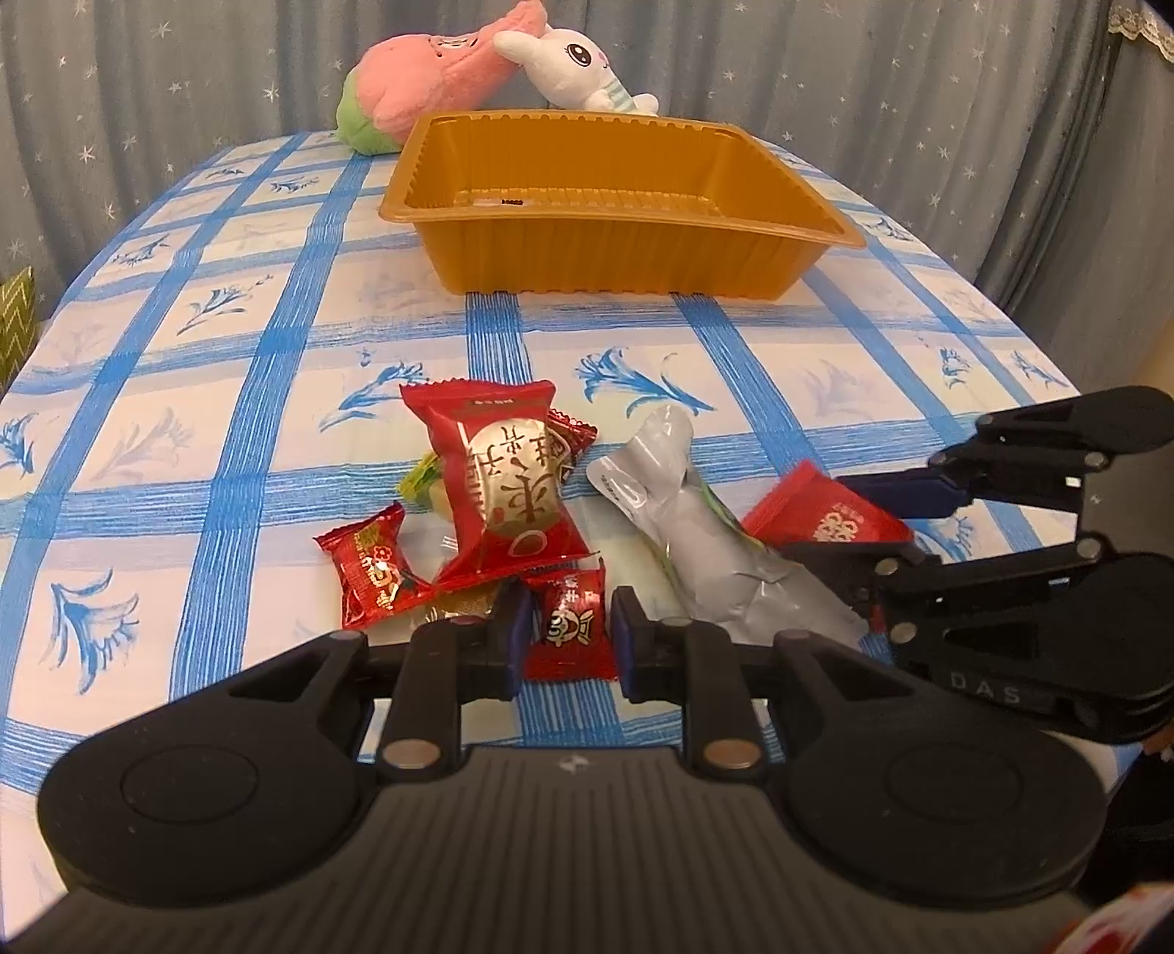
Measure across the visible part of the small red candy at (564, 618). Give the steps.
Actual size ≈ 3.2 cm
Edge pixels: (559, 570), (571, 678)
Size in the image = √((571 − 559)² + (678 − 570)²) = 109 px
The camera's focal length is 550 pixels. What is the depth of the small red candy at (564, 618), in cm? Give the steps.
Distance from the camera = focal length × actual size / size in the image = 550 × 3.2 / 109 = 16.1 cm
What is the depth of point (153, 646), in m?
0.140
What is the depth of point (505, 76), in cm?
46.1
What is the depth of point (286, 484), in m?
0.194
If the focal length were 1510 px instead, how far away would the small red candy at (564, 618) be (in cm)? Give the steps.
Distance from the camera = focal length × actual size / size in the image = 1510 × 3.2 / 109 = 44.3 cm
